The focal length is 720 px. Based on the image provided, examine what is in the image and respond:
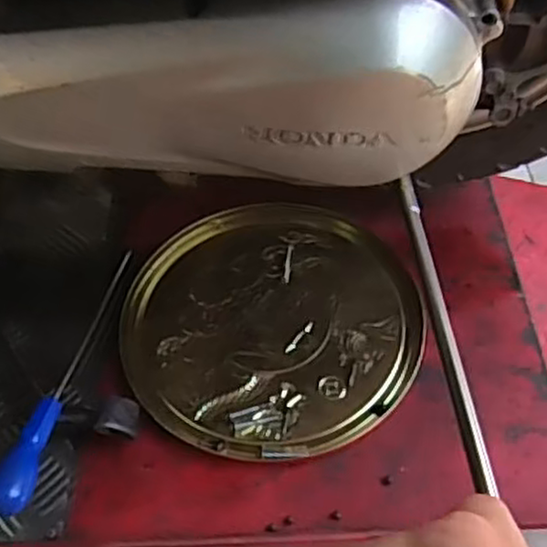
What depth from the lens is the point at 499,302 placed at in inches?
25.80

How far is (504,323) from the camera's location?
64.4 cm

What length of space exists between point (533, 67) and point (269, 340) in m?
0.31

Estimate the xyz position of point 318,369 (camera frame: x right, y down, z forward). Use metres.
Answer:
(0.038, 0.081, 0.615)

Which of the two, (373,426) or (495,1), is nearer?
(495,1)

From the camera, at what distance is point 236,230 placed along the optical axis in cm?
71.4

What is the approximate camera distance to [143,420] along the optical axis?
59.6 cm

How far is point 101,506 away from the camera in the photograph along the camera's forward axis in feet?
1.84

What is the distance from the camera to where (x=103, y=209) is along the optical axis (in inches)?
29.64

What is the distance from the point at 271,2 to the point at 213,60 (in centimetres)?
4.6

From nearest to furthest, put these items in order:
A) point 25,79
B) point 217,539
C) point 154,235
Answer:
point 25,79 → point 217,539 → point 154,235

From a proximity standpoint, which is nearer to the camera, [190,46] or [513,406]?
[190,46]

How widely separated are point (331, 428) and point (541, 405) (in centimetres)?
17.0

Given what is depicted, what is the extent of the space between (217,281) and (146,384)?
0.12 metres

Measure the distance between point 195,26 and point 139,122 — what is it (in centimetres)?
6.8

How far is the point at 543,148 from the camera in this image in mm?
630

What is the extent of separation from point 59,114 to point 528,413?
42.6 centimetres

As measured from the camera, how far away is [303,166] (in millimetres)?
456

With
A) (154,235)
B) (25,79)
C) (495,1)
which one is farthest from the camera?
(154,235)

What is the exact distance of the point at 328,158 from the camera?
0.46 meters

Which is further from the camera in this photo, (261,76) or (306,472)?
(306,472)

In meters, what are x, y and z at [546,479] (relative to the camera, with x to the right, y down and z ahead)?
(0.207, 0.157, 0.559)

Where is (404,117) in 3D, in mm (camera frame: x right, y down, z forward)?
(74, -89, 408)
